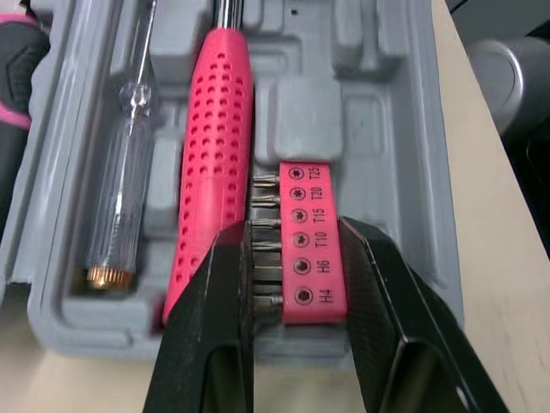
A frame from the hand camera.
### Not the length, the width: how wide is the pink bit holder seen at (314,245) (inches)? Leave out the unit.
0.6

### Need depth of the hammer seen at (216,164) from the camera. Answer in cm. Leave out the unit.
10.1

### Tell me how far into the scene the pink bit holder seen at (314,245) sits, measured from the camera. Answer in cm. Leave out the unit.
9.1

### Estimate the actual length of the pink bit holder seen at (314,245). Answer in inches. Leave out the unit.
1.8

